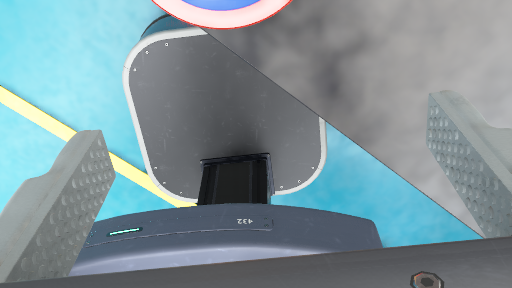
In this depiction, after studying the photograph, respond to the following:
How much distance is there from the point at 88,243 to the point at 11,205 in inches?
17.19

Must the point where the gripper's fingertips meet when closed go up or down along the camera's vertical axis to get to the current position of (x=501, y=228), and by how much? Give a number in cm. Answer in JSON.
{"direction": "down", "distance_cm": 2.3}

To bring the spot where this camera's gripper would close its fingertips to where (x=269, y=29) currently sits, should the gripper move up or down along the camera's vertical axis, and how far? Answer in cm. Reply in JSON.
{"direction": "up", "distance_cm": 10.3}

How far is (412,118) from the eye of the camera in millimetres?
479

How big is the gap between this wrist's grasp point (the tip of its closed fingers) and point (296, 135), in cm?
101.9

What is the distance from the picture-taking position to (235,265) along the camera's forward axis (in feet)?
0.252

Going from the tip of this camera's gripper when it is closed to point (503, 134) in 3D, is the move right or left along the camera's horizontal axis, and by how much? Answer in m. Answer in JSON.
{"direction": "right", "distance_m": 0.063}

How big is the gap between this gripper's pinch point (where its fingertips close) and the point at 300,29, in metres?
0.292

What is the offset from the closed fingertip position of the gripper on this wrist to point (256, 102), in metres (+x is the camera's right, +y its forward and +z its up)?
(-0.002, 0.971, 0.098)

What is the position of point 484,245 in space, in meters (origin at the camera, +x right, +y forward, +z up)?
(0.036, 0.074, -0.016)

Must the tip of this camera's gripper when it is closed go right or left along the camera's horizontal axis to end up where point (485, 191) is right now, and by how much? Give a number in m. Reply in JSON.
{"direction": "right", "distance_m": 0.055}

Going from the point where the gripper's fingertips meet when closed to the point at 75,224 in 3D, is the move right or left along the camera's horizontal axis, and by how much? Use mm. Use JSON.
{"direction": "left", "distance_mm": 55}

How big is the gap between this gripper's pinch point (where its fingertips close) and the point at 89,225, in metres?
0.064

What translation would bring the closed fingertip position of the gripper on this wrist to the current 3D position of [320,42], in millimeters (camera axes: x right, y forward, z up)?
(57, 276, 92)

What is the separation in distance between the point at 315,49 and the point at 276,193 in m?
0.851

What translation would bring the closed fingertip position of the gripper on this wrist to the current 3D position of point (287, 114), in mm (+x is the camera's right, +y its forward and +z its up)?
(74, 986, 70)

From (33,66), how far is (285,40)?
44.98 inches

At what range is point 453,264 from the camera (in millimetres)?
71

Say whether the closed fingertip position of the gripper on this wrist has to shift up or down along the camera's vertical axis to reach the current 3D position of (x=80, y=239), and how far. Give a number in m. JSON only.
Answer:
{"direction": "down", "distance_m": 0.030}

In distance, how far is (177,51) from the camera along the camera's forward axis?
1.073 metres
